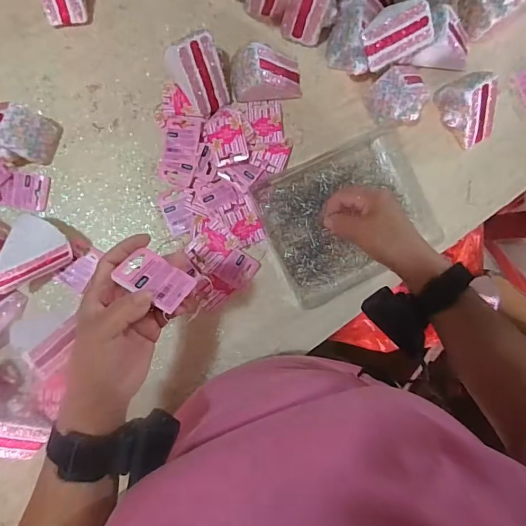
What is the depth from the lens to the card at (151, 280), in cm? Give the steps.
Opposite edges: (124, 260), (185, 299)
True size across the view ≈ 6.2 cm
Apparent size = √((185 − 124)² + (299 − 260)²) = 72 px
Focal length ≈ 410 px
Distance = focal length × true size / apparent size = 410 × 6.2 / 72 = 35.3 cm
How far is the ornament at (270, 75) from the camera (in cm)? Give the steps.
Opposite edges: (230, 72), (299, 72)
True size across the view ≈ 9.0 cm
Apparent size = 299 − 230 = 69 px
Distance = focal length × true size / apparent size = 410 × 9.0 / 69 = 53.5 cm
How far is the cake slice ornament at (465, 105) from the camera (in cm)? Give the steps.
Opposite edges: (465, 74), (465, 149)
True size across the view ≈ 10.3 cm
Apparent size = 149 − 74 = 75 px
Distance = focal length × true size / apparent size = 410 × 10.3 / 75 = 56.3 cm
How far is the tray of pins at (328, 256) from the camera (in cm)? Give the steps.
Opposite edges: (273, 250), (418, 181)
True size across the view ≈ 22.1 cm
Apparent size = √((418 − 273)² + (250 − 181)²) = 161 px
Distance = focal length × true size / apparent size = 410 × 22.1 / 161 = 56.3 cm
